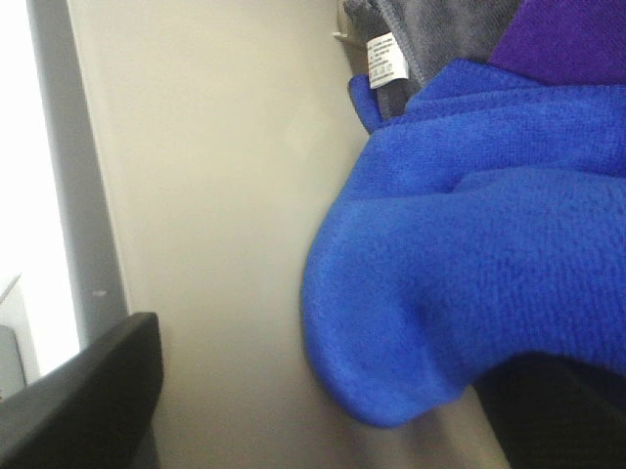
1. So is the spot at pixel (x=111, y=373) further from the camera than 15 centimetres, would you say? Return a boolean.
False
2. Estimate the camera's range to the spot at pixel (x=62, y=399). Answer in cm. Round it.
8 centimetres
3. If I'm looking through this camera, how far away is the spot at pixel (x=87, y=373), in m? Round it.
0.09 metres
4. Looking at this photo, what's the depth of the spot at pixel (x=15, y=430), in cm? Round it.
7 centimetres
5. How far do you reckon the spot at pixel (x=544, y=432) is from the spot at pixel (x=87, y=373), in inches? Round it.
3 inches
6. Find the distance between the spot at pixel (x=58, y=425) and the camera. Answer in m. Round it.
0.07 metres
